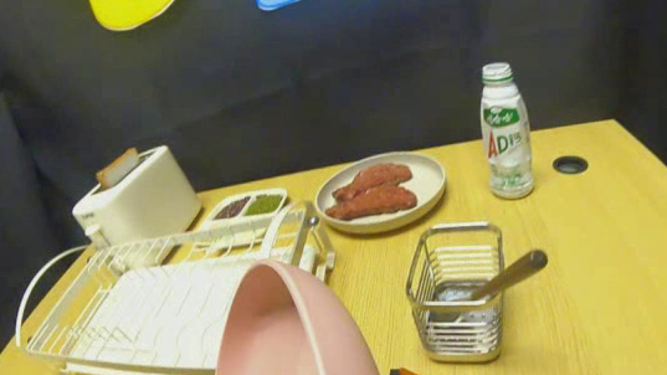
Input: Is pixel 60,257 or is pixel 576,332 the farther one from the camera?
[1] pixel 60,257
[2] pixel 576,332
Output: 1
Input: Is pixel 226,283 or is pixel 78,194 the farther one from the camera?
[1] pixel 226,283
[2] pixel 78,194
Output: 2
Input: Is pixel 543,339 or is pixel 616,117 the farther one from the camera?
[1] pixel 543,339
[2] pixel 616,117
Output: 2
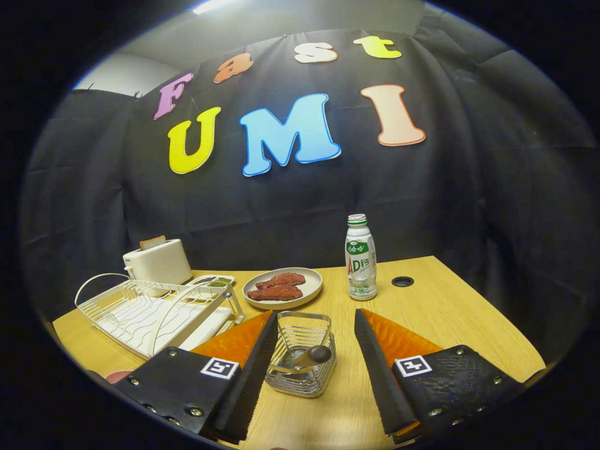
Input: Is pixel 232,97 or is pixel 357,126 the farther one from the camera?
[1] pixel 232,97
[2] pixel 357,126
Output: 1
